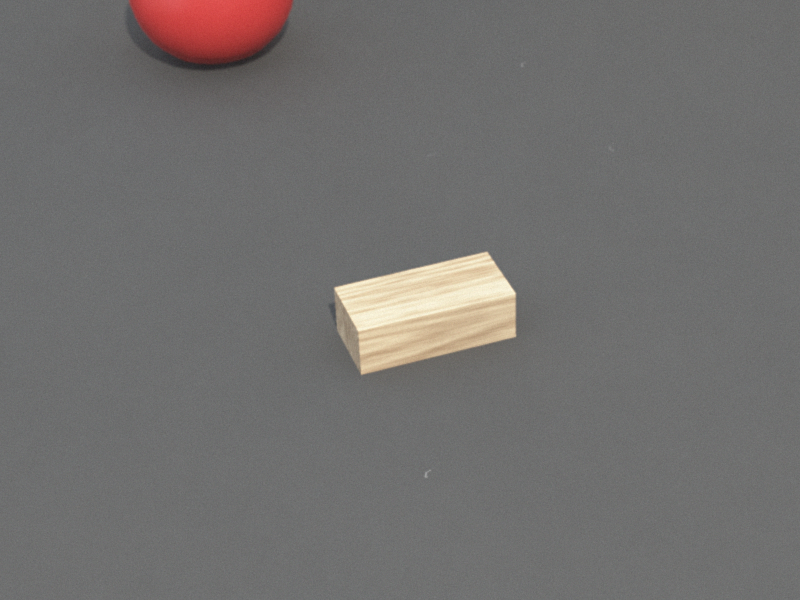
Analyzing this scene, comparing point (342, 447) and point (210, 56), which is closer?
point (342, 447)

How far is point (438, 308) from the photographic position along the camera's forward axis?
0.582m

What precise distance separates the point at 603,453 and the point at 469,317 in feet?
0.210

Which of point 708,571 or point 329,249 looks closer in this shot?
point 708,571

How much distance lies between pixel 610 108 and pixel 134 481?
25.0 cm

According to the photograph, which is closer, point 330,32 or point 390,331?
point 390,331

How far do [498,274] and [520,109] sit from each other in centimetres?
12.8

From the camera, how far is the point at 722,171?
2.190 ft

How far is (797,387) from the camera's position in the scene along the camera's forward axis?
0.571m

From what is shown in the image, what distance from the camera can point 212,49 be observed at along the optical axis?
0.718m

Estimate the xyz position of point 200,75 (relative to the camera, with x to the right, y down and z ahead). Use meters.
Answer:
(-0.076, -0.086, 0.736)

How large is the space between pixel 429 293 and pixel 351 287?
24 mm

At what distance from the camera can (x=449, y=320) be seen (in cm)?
58.4

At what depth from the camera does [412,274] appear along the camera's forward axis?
0.597 metres

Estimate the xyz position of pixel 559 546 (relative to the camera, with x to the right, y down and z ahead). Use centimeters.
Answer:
(4.3, 6.7, 52.1)

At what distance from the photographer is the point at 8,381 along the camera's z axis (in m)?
0.588

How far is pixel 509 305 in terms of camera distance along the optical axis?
1.930ft

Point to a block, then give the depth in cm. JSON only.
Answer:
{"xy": [425, 312], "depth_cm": 58.1}
